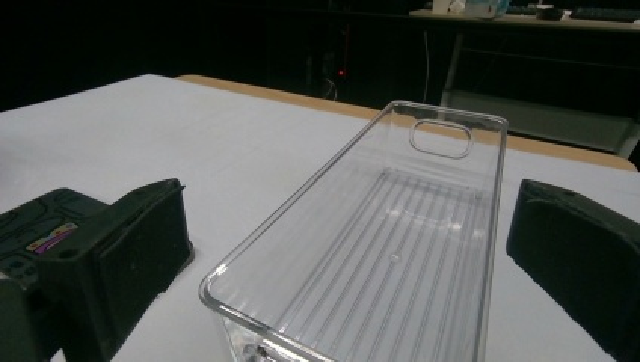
the spot at (254, 159) observed depth: 364 millimeters
the spot at (89, 192) vs the spot at (80, 311) nearer: the spot at (80, 311)
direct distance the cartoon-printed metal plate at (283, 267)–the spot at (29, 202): not in frame
est. distance the bin at (378, 249) to the spot at (344, 67): 1980 millimeters
